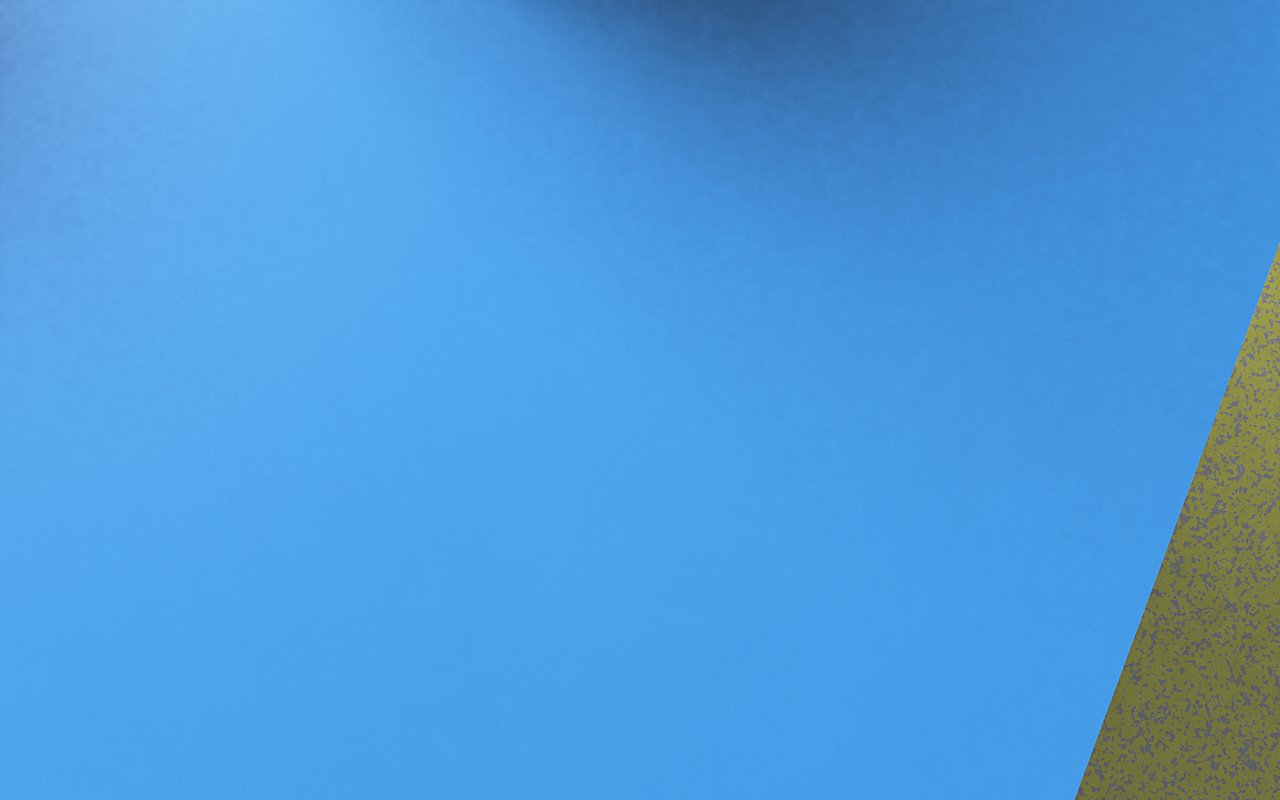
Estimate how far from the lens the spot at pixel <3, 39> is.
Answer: 22.5cm
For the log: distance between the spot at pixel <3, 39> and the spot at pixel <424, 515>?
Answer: 8.9cm
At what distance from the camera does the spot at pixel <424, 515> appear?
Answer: 21.8cm
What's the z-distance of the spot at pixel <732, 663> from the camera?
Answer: 21.6cm
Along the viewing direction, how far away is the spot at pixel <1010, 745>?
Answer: 21.4cm
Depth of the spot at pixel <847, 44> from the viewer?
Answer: 22.4cm
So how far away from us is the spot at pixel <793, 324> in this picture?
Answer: 22.0cm
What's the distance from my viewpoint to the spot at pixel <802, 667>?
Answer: 21.6cm
